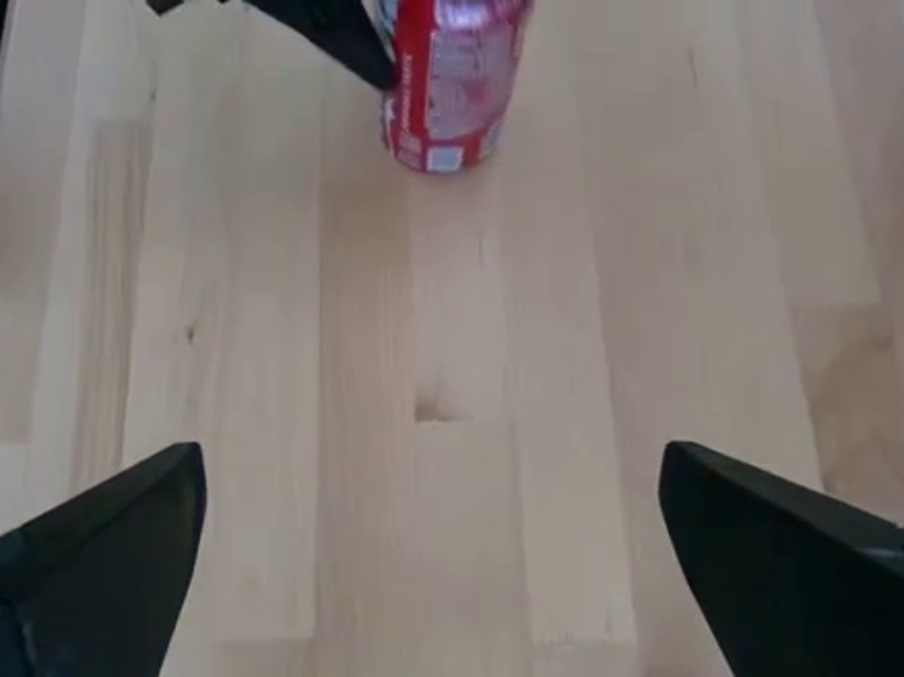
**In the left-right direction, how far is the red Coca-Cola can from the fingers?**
Just about 2.0 centimeters to the right.

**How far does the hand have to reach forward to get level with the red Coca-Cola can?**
19.9 centimeters along the approach axis.

